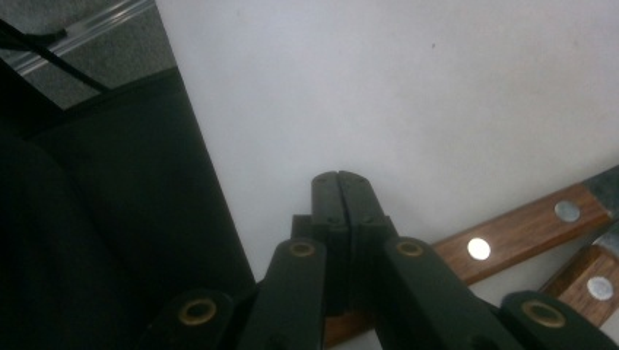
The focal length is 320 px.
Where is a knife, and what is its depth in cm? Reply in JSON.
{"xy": [574, 212], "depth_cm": 9.0}
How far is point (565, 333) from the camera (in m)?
0.048
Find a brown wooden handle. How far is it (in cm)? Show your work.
Position in the image: (529, 229)
Edges: (512, 210), (532, 256)
Apparent span = sqrt((532 - 512)^2 + (256 - 210)^2) = 50 px
Real span: about 1.4 cm
Distance = focal length * real span / apparent span = 320 * 1.4 / 50 = 9.0 cm
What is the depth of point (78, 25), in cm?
107.3
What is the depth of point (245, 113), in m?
0.132
